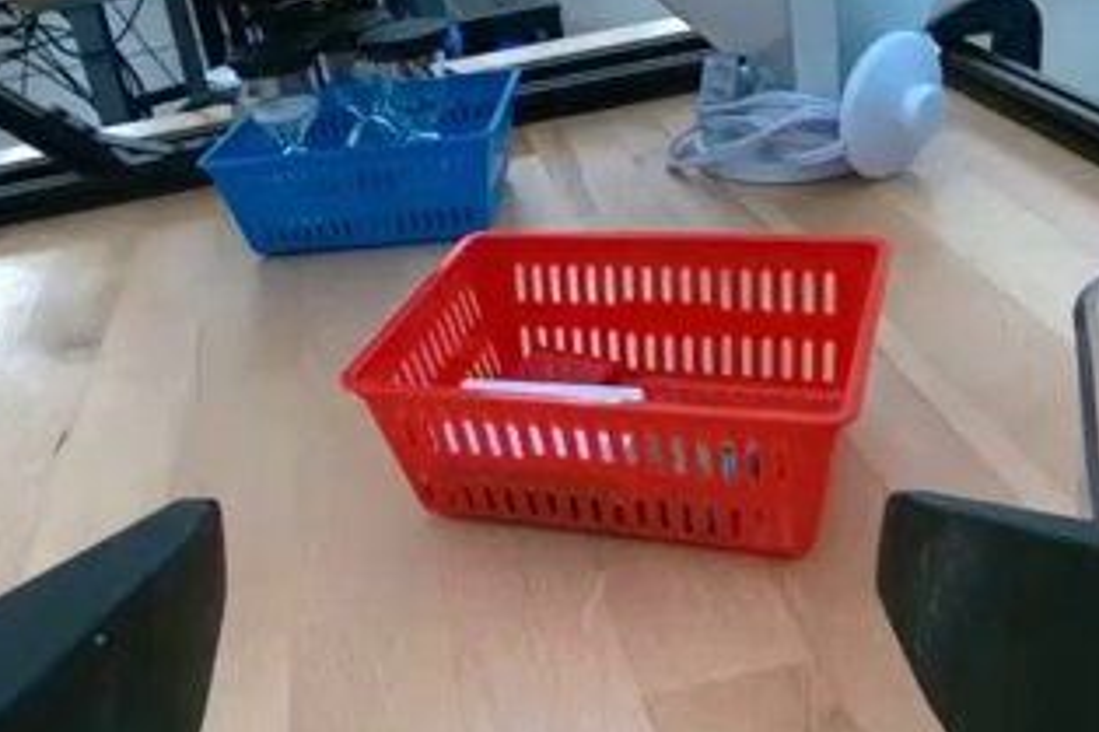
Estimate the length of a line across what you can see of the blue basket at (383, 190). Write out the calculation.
True span ≈ 14.5 cm
Opposite edges: (216, 179), (505, 153)
Apparent span = √((505 - 216)² + (179 - 153)²) = 290 px
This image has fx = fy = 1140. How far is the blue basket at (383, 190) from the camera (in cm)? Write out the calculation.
Depth = focal length × true span / apparent span = 1140 × 14.5 / 290 = 57.0 cm
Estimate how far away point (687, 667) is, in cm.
30.2
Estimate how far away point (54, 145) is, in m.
0.701
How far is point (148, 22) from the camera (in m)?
1.963
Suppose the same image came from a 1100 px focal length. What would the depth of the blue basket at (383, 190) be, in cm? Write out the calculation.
Depth = focal length × true span / apparent span = 1100 × 14.5 / 290 = 55.0 cm
